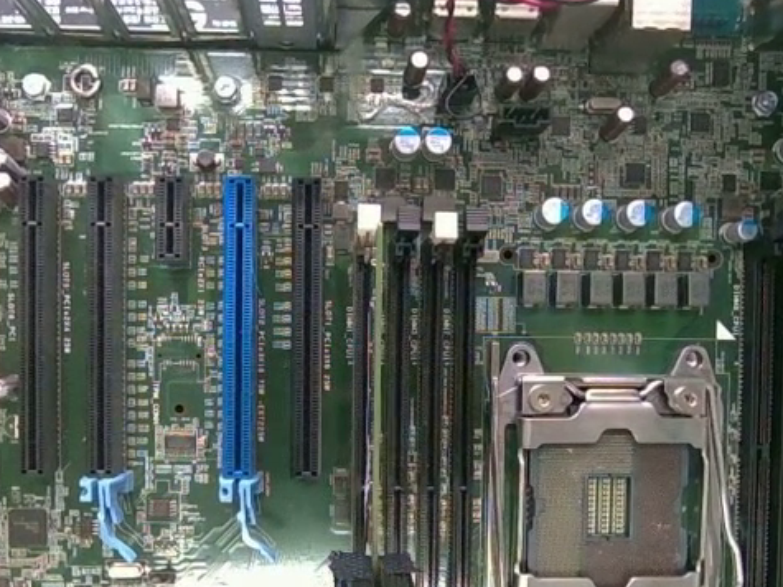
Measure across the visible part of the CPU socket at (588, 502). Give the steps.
Physical size ≈ 7.8 cm
Endpoints: (487, 500), (729, 505)
Apparent size = √((729 - 487)² + (505 - 500)²) = 242 px
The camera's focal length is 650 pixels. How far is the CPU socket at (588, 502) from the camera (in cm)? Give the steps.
Distance = focal length · physical size / apparent size = 650 · 7.8 / 242 = 21.0 cm
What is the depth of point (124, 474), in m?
0.199
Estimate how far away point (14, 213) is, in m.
0.198
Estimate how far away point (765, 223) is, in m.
0.206
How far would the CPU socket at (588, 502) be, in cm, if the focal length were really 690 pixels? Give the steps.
Distance = focal length · physical size / apparent size = 690 · 7.8 / 242 = 22.2 cm
